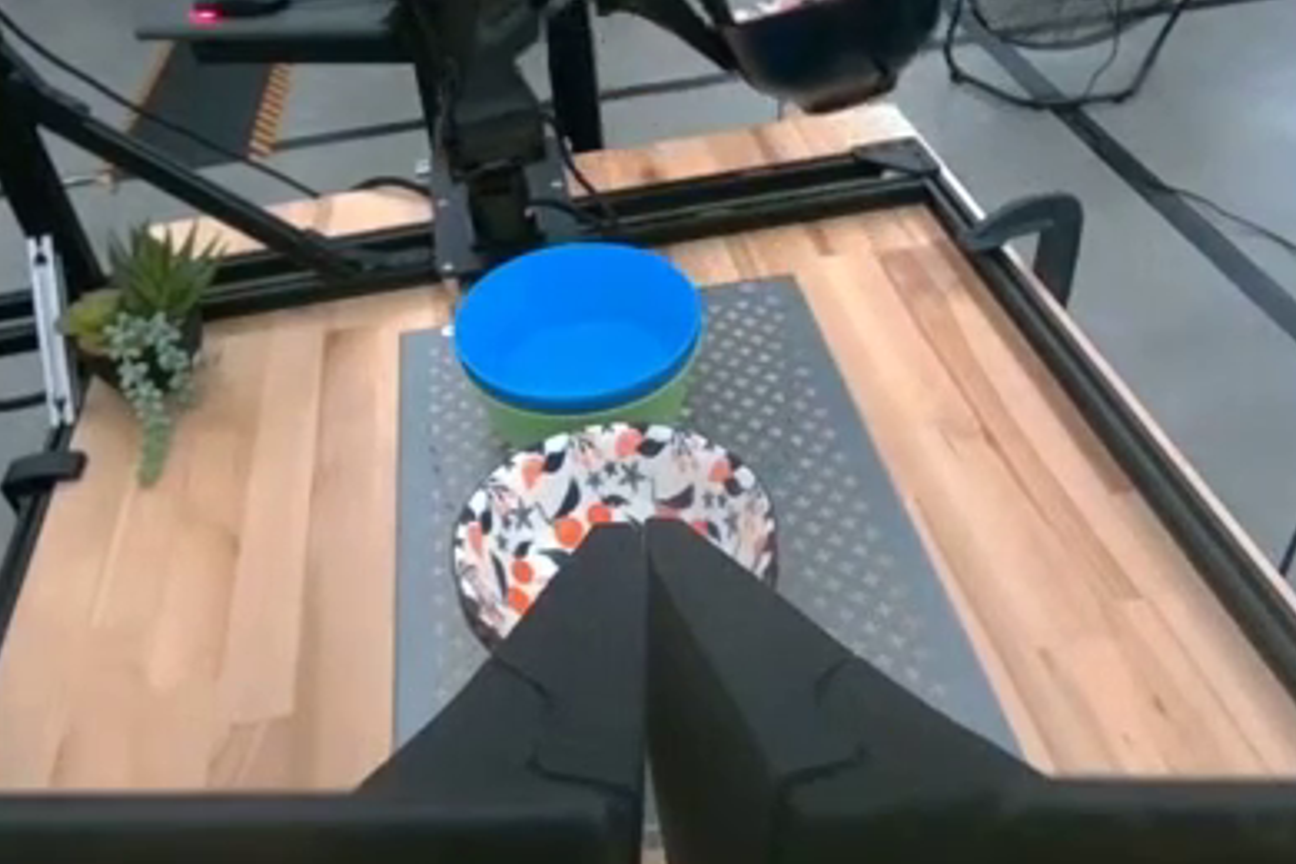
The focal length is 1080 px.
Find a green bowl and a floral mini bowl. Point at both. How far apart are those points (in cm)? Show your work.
Green bowl: pixel (649, 407), depth ≈ 48.7 cm
Floral mini bowl: pixel (609, 473), depth ≈ 43.4 cm
Difference across the image ≈ 3.3 cm
Depth difference = 48.7 − 43.4 = 5.3 cm
Straight-line distance = √(difference across the image² + depth difference²) = √(3.3² + 5.3²) = 6.2 cm
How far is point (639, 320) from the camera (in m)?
0.53
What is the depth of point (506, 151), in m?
0.86
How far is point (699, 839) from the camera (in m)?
0.08
